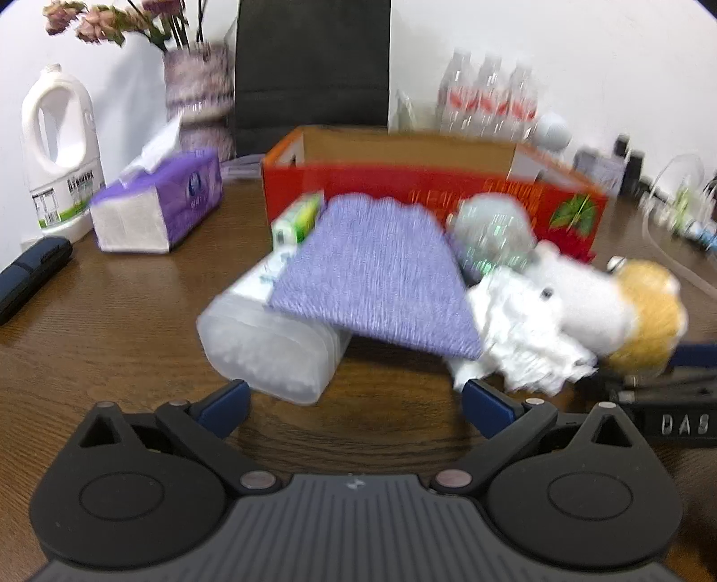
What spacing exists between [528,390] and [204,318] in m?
0.167

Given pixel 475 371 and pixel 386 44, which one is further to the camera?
pixel 386 44

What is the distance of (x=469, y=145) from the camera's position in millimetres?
432

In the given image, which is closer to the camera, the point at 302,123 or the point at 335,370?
the point at 335,370

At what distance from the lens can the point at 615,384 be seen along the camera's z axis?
0.462 feet

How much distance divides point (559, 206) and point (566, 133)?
1.373 feet

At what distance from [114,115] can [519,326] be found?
0.885m

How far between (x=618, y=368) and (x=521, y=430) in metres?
0.134

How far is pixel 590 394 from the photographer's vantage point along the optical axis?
0.501 ft

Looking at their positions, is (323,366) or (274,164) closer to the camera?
(323,366)

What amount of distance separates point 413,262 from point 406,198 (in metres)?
0.092

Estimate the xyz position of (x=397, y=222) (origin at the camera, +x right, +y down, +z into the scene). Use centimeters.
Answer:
(2.7, -5.3, 22.3)

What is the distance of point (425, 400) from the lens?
162 mm

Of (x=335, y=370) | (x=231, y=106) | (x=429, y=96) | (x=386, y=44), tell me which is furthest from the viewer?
(x=429, y=96)

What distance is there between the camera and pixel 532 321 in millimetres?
151

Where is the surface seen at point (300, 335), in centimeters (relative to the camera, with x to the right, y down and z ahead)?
(-2.5, 1.5, 14.2)

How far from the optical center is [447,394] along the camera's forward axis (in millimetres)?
164

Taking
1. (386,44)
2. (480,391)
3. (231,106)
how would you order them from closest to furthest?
(480,391) < (386,44) < (231,106)

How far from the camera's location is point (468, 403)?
0.133 metres

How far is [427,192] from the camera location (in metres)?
0.252

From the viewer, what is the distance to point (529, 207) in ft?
0.845

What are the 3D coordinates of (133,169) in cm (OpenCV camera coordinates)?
(-20.5, -12.1, 24.0)

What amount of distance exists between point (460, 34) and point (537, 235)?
0.486 m
